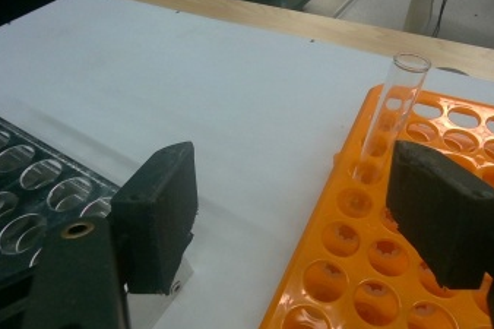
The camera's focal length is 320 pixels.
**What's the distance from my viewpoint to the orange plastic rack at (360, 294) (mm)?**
Approximately 138 millimeters.

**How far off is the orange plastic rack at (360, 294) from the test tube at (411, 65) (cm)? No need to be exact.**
About 10 centimeters, straight-line.

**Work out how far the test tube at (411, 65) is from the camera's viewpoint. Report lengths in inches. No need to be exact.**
It's 5 inches away.

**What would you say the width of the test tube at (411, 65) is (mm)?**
Close to 15 millimeters.

